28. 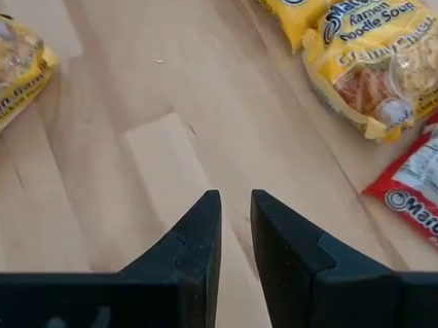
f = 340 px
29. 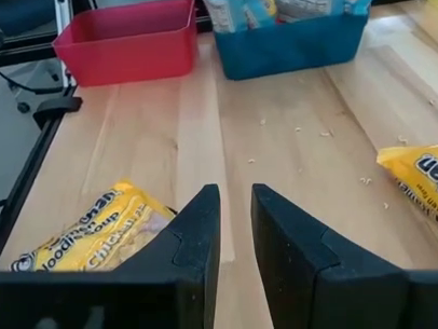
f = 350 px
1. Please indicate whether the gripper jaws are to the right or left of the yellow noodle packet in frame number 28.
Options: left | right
left
